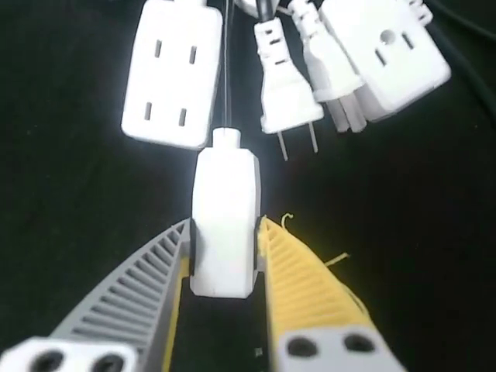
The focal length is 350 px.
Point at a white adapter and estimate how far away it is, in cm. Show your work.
Position in the image: (176, 49)
Edge pixels: (131, 64), (217, 77)
Apparent span = √((217 - 131)² + (77 - 64)²) = 87 px
Physical span ≈ 3.2 cm
Distance from the camera = focal length × physical span / apparent span = 350 × 3.2 / 87 = 12.9 cm
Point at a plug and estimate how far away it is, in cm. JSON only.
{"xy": [335, 80], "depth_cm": 12.9}
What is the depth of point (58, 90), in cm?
14.1
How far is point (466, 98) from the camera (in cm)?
15.8
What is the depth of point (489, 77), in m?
0.158
